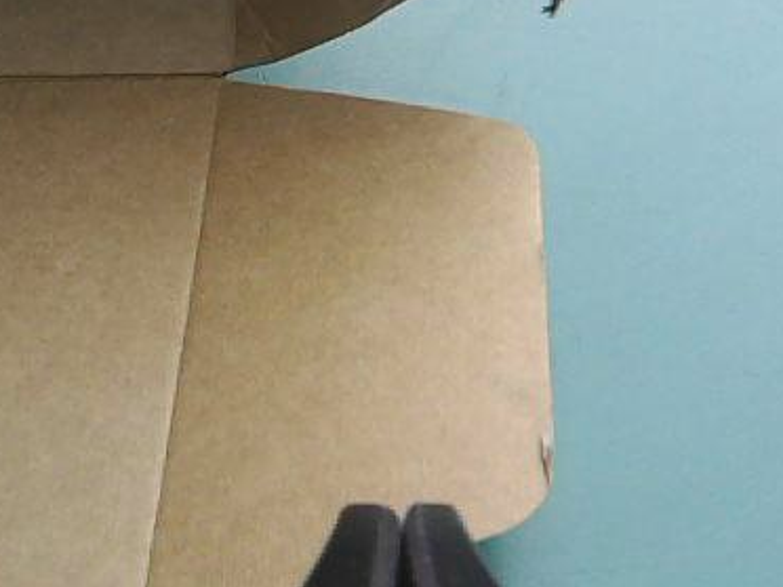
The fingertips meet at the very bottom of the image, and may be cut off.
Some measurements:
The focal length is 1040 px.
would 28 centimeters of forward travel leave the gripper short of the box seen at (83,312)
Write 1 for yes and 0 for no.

0

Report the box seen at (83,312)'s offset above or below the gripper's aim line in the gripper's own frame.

Down 4.0 centimeters

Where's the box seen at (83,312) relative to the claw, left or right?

Left

